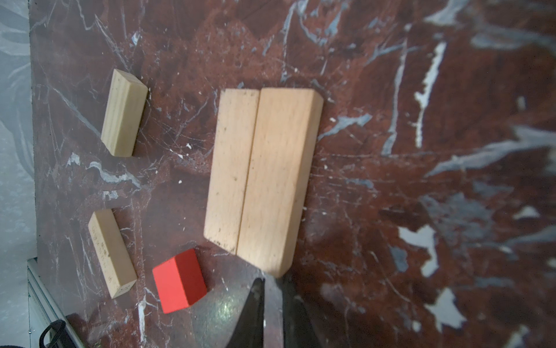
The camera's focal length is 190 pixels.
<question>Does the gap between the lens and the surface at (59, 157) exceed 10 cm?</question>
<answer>yes</answer>
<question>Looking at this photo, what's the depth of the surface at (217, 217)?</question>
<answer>It's about 10.3 cm away.</answer>
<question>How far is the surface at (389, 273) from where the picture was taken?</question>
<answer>7.7 cm or so.</answer>
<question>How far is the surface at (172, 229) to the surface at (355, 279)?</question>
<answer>~12.9 cm</answer>
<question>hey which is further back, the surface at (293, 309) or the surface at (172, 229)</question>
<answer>The surface at (172, 229), I'd say.</answer>
